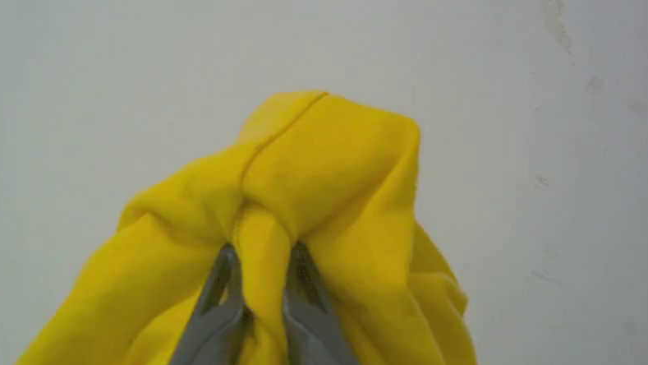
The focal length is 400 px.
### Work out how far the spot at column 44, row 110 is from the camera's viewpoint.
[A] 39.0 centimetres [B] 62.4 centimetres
[A]

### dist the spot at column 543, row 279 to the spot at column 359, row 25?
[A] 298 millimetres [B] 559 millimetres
[A]

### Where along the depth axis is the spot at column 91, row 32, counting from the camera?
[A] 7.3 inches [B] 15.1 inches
[B]

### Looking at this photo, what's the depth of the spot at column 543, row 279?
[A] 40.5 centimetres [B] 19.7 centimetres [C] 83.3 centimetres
[A]

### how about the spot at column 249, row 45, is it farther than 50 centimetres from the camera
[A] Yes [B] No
[B]

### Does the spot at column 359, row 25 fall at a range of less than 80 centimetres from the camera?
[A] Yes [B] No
[A]

